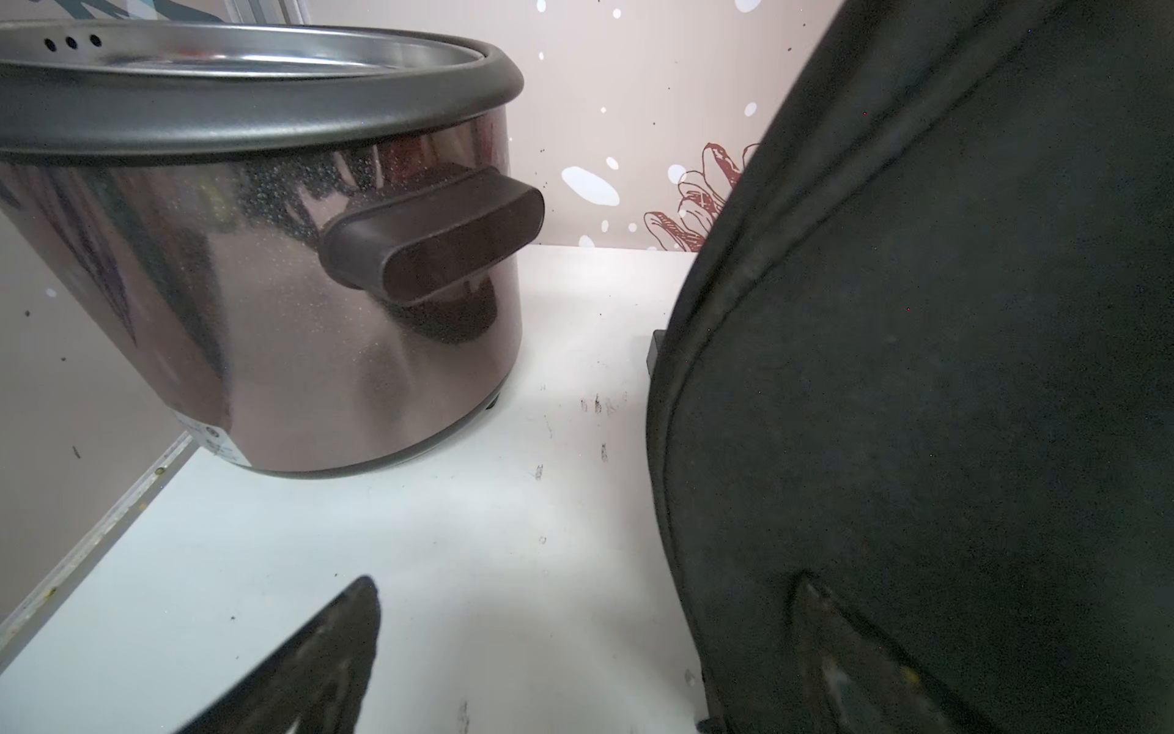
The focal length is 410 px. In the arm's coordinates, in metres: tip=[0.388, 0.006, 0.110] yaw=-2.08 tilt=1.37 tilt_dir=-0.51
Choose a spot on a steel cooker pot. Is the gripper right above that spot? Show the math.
Steel cooker pot: pixel (253, 285)
Going straight down, the gripper lands at: (576, 719)
Offset right in the picture ≈ -0.109 m
Offset up in the picture ≈ 0.077 m
Picture right, in the arm's axes = (cos(yaw), sin(yaw)) = (cos(-2.08), sin(-2.08)) = (-0.487, -0.873)
Picture up, in the arm's axes = (-sin(yaw), cos(yaw)) = (0.873, -0.487)
Move = offset right · picture right + offset up · picture up = -0.109 · (-0.487, -0.873) + 0.077 · (0.873, -0.487) = (0.120, 0.058) m
Target = tip + move = (0.388, 0.006) + (0.120, 0.058) = (0.508, 0.064) m
Length of the move = √(0.120² + 0.058²) = 0.133 m
Lined up (within 0.02 m)? 0.133 ≥ 0.02, so no
